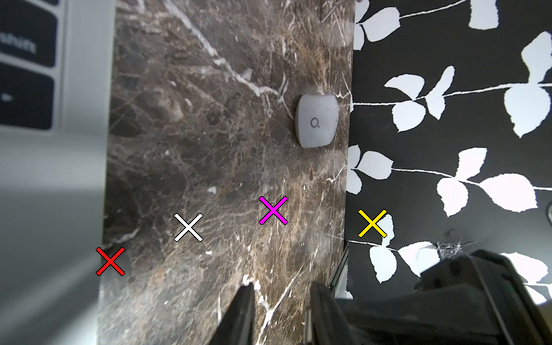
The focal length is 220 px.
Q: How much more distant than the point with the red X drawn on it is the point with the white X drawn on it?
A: Roughly 1.4 in.
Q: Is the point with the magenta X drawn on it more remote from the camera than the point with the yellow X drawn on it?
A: No.
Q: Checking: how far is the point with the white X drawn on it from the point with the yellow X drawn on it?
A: Roughly 24.2 in.
